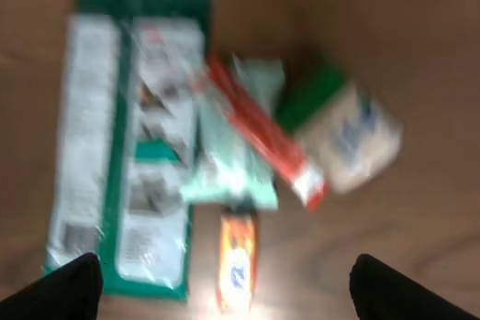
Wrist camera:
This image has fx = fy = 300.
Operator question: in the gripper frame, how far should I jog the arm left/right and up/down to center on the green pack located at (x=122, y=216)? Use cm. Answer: left by 9.4; down by 9.3
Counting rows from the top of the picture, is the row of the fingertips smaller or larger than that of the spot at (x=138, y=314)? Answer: Smaller.
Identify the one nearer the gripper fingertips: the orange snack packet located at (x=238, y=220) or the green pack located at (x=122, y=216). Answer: orange snack packet
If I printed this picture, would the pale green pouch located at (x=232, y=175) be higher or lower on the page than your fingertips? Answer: Higher.
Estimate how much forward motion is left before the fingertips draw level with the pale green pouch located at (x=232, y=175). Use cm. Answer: 15.6
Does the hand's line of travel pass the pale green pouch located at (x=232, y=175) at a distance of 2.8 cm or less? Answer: No.
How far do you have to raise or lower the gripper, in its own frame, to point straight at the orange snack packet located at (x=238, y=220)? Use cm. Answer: down by 7.1
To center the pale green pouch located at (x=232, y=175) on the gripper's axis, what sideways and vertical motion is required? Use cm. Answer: right by 0.8; down by 4.9
